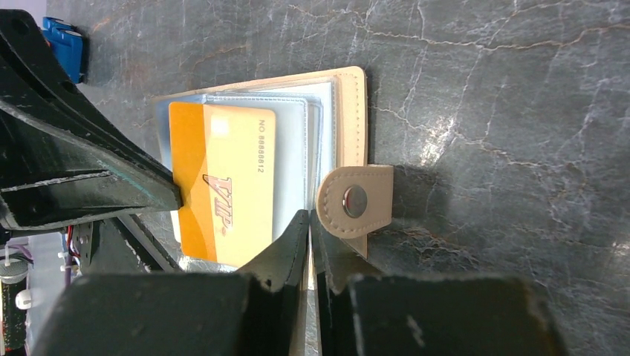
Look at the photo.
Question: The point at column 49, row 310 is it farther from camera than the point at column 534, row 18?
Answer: Yes.

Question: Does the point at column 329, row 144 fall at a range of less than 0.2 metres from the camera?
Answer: Yes.

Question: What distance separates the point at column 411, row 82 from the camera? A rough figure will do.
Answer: Approximately 0.12 metres.

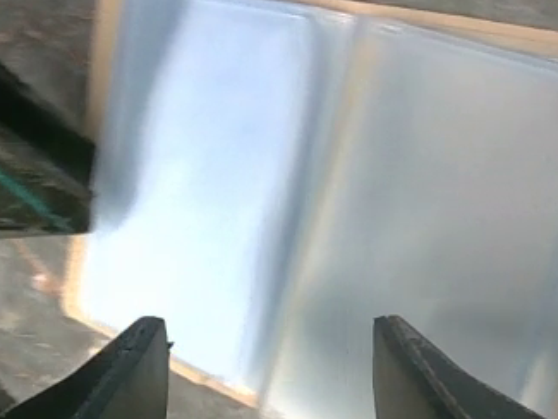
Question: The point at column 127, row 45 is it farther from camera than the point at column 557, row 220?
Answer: Yes.

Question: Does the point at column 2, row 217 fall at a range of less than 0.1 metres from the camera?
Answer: No.

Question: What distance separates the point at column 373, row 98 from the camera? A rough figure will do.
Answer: Approximately 0.17 metres.

